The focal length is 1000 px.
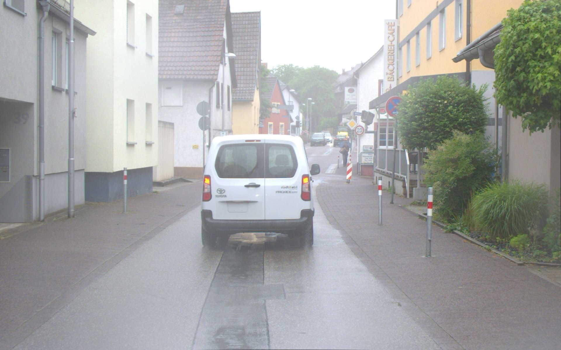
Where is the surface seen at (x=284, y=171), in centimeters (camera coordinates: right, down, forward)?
(9, 0, 1506)

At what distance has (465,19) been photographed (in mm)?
29730

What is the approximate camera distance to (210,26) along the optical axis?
5281cm

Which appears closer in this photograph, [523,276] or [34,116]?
[523,276]

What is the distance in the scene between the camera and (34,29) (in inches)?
752

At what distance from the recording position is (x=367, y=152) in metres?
58.6

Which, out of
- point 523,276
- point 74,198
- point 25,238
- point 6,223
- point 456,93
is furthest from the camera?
point 456,93

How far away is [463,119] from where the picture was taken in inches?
991

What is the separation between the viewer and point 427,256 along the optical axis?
14.4 meters

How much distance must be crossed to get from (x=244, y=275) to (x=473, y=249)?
3.51 meters

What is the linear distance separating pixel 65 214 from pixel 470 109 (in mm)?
10331

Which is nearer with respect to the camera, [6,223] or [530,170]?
[530,170]

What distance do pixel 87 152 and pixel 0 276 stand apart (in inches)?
510

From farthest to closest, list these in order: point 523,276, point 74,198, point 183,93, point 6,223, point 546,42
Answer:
point 183,93
point 74,198
point 6,223
point 546,42
point 523,276

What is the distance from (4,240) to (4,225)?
3162 mm

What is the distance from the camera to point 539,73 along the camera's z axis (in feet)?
44.4

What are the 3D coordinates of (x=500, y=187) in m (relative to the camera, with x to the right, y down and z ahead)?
(4.36, 0.32, 19.68)

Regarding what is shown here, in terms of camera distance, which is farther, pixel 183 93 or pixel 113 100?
pixel 183 93

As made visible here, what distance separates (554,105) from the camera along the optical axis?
546 inches

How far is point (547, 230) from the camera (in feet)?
52.8

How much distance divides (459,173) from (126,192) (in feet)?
38.1

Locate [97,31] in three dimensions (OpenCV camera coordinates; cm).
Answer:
(-444, -342, 2452)

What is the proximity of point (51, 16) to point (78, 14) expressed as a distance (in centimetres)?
508
